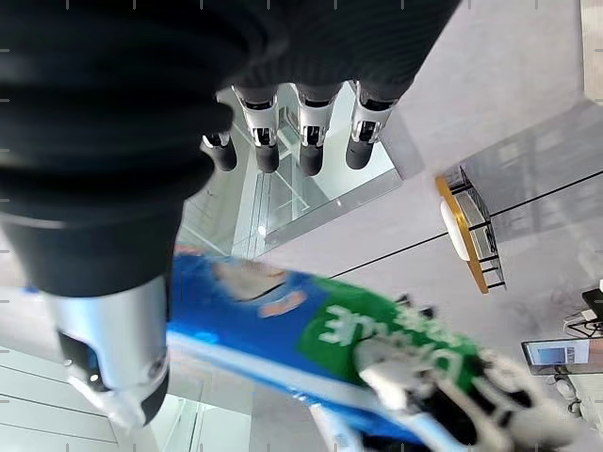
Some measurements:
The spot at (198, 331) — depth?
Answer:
Somewhere near 15.8cm.
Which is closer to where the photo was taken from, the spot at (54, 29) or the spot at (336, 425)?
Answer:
The spot at (54, 29) is closer.
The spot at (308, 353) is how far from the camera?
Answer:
Somewhere near 14.5cm.
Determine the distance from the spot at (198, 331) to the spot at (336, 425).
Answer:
Straight line: 8.4cm.
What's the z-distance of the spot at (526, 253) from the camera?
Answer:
Depth: 69.4cm.
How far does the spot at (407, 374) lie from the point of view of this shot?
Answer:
Estimated at 13.1cm.
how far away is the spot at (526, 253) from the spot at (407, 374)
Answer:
approx 75.4cm
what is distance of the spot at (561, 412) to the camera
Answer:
The depth is 12.7cm.
